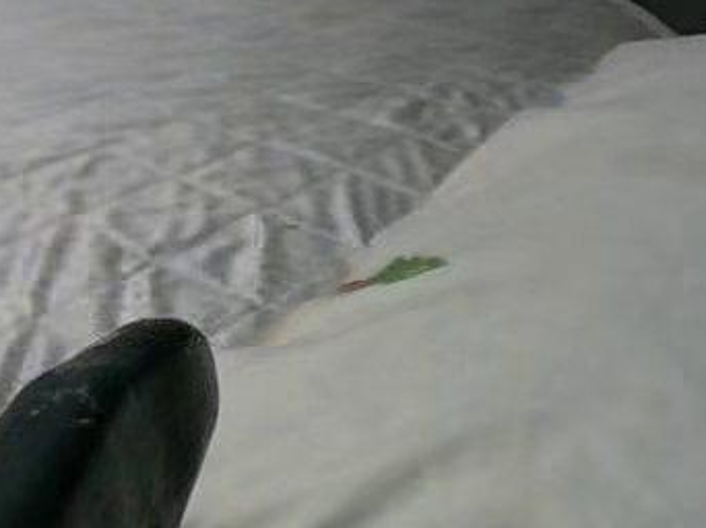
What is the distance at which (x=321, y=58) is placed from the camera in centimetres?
94.9

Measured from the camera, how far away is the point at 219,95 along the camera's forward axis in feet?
2.835

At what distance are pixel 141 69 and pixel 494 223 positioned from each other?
679 millimetres

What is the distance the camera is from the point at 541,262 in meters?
0.298

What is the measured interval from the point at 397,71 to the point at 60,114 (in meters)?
0.339

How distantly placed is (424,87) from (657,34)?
0.340 metres

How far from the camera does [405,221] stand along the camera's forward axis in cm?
39.4

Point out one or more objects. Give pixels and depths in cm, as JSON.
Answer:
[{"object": "small green scrap", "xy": [401, 271], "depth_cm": 33.3}]

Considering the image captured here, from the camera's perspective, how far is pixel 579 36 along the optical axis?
100.7 cm

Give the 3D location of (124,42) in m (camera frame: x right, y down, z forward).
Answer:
(-0.256, -0.250, 0.998)

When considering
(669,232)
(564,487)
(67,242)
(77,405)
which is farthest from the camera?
(67,242)

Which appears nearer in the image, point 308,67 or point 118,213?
point 118,213

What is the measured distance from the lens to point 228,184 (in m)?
0.701

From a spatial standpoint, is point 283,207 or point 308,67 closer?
point 283,207

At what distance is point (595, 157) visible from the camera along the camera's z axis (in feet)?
1.201

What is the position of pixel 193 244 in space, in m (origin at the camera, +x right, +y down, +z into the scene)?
(-0.114, -0.013, 0.622)

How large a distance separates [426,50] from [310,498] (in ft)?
2.580

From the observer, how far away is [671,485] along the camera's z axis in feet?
0.712
